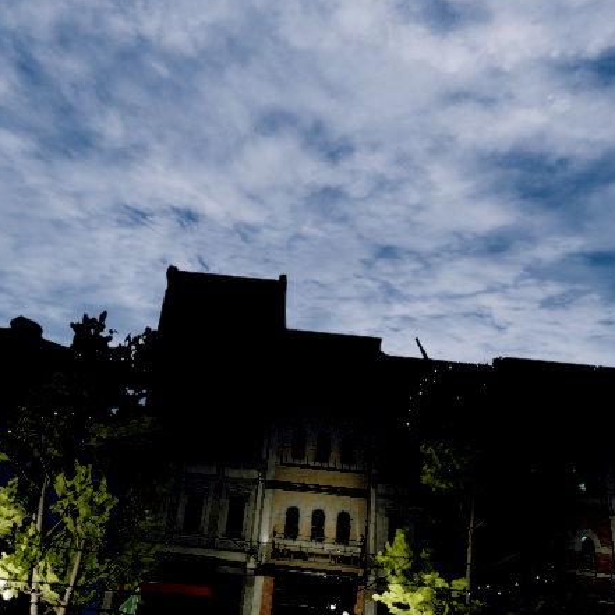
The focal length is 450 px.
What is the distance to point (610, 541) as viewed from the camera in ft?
59.2

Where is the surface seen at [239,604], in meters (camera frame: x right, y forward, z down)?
(-2.49, 16.89, 10.61)

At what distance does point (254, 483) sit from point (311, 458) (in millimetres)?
2420

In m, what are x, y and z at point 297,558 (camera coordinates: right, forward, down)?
(-0.38, 16.54, 8.81)

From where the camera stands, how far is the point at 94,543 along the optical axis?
13.3m

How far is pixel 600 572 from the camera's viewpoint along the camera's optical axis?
16.5m

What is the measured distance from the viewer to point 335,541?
1786cm

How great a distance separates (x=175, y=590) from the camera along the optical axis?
1538cm

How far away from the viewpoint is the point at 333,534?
17772mm

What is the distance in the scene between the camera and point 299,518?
709 inches

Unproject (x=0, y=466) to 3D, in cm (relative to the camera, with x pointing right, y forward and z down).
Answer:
(-1193, 1758, 613)

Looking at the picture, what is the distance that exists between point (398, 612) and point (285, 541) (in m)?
5.22

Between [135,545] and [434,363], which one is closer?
[135,545]

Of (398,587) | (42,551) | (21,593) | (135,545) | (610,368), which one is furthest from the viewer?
(610,368)

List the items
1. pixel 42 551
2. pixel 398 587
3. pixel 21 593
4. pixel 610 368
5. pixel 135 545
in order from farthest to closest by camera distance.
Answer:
pixel 610 368 → pixel 21 593 → pixel 135 545 → pixel 42 551 → pixel 398 587

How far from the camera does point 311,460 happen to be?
60.3ft

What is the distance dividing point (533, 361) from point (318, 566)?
38.9ft

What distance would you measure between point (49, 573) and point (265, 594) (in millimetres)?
7593

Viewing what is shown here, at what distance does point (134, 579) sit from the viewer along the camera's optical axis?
13.2 m

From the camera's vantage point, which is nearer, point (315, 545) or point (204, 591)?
point (204, 591)

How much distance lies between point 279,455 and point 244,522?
2.69m

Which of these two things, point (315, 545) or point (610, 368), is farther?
point (610, 368)

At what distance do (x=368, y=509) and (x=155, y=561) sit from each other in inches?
311
